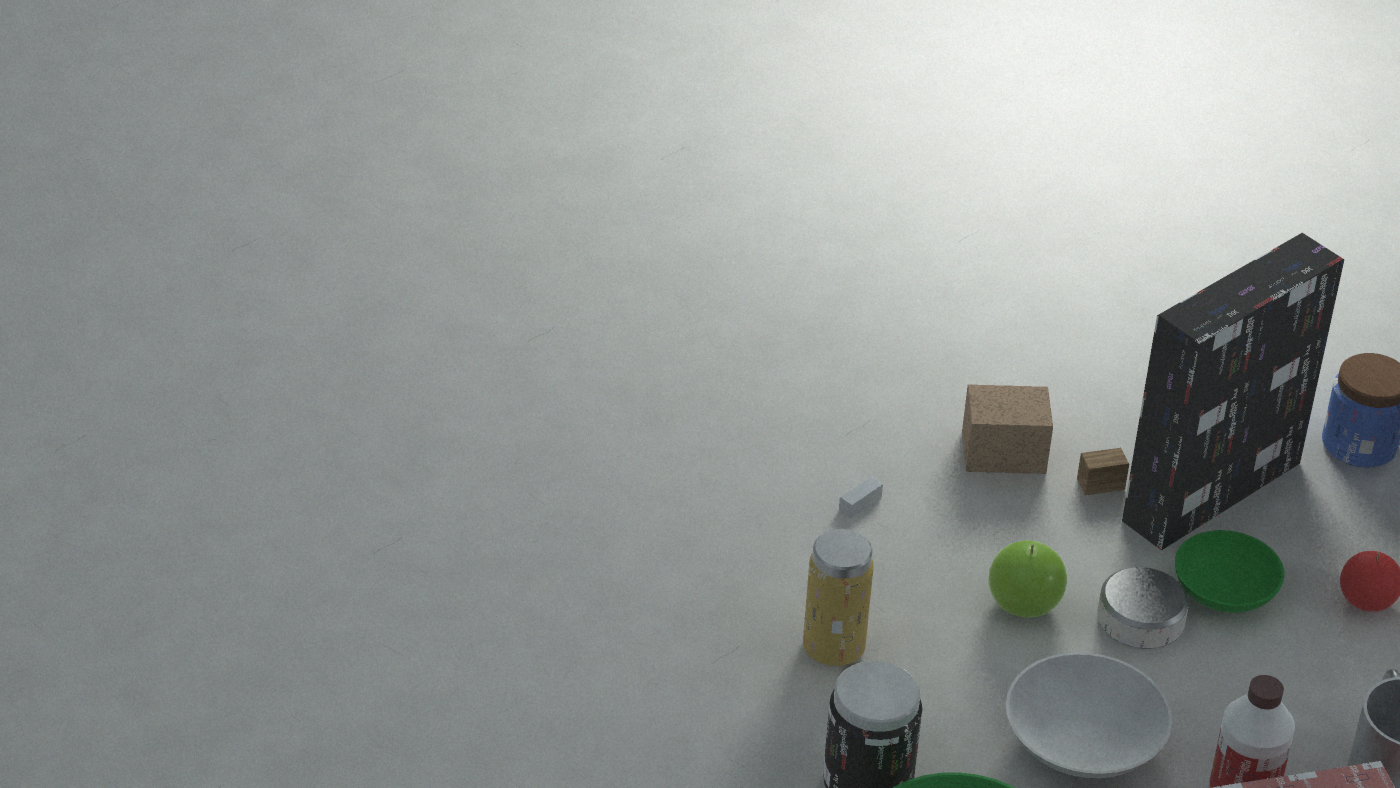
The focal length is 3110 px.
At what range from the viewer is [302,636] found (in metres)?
2.965

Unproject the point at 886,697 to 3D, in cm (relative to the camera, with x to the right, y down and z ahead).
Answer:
(16.6, 27.0, 276.5)

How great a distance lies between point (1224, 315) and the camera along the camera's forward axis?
2957 mm

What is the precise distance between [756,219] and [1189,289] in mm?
486

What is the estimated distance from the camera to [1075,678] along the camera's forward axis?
2.934 m

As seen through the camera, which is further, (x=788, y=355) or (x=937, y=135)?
(x=937, y=135)

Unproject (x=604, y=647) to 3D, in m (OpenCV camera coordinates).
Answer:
(-0.091, 0.242, 2.969)

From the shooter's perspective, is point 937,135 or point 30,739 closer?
point 30,739

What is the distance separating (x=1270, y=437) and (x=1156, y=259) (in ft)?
1.272

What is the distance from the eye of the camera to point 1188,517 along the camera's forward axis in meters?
3.100

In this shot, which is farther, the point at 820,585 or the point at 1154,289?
the point at 1154,289

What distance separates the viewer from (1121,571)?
3024 mm

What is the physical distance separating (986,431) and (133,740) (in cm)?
90.2

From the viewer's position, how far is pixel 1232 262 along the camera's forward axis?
3459mm

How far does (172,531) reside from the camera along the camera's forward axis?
3.068 m

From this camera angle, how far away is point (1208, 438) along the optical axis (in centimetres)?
303.9

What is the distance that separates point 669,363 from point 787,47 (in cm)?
61.2

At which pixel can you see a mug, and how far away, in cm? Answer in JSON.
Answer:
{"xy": [1380, 727], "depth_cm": 288.5}
